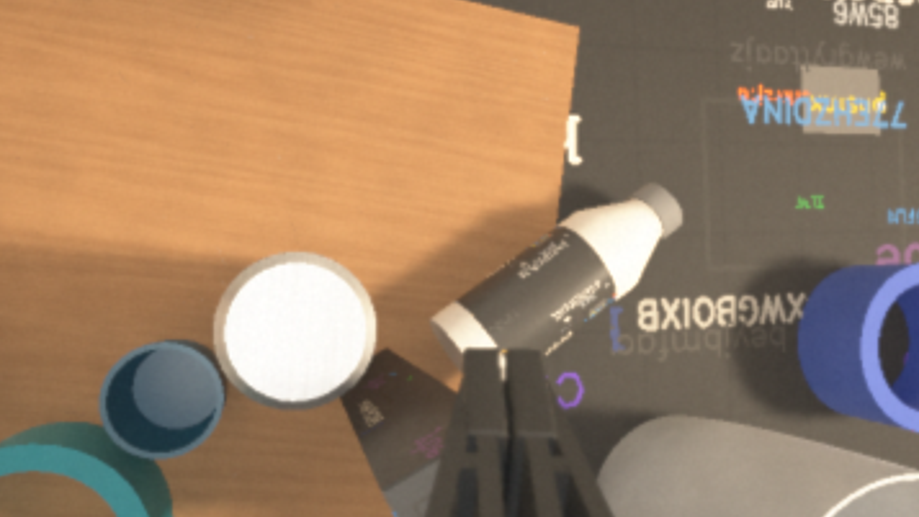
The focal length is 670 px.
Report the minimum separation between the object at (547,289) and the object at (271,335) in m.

Approx. 0.041m.

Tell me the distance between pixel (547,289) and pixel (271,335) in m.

Approx. 0.155m.

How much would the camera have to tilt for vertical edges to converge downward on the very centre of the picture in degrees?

Approx. 15 degrees.

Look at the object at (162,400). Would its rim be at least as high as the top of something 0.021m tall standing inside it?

Yes.

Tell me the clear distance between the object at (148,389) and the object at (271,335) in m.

Approx. 0.014m.

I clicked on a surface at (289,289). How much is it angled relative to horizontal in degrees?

Approx. 0 degrees.

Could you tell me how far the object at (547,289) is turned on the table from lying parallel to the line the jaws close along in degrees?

Approx. 38 degrees.

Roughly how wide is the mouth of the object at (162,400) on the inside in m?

Approx. 0.045m.

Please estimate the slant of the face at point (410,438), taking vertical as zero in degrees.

Approx. 0 degrees.

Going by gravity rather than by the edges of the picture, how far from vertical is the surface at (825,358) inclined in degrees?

Approx. 0 degrees.

